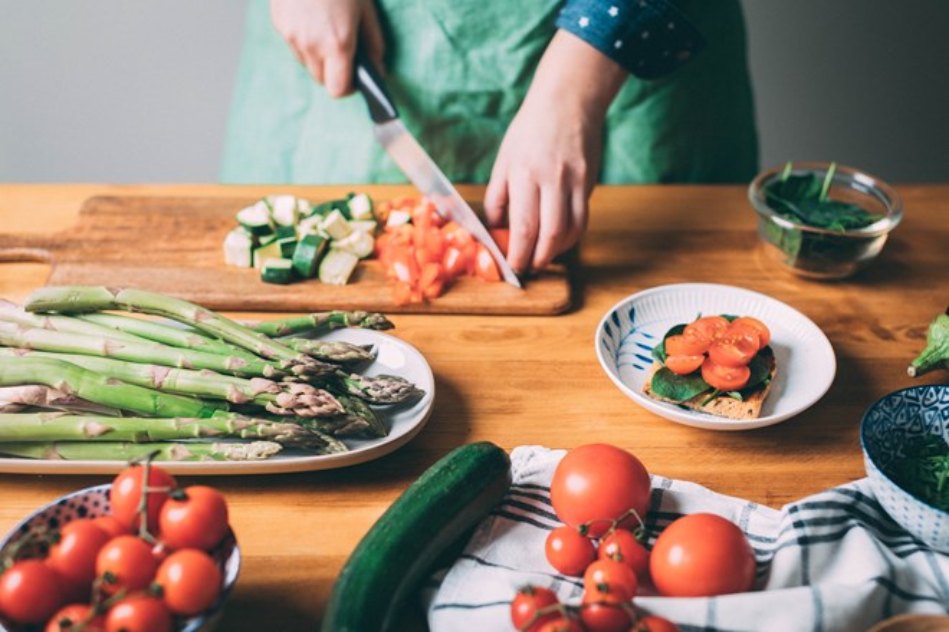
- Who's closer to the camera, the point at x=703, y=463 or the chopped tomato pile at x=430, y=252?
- The point at x=703, y=463.
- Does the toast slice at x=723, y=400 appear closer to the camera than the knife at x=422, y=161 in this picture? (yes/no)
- Yes.
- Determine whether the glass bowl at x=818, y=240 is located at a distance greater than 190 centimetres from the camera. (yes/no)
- No.
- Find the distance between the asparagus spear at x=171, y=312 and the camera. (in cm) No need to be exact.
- 96 centimetres.
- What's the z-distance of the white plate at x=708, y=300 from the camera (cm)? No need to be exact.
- 106 centimetres.
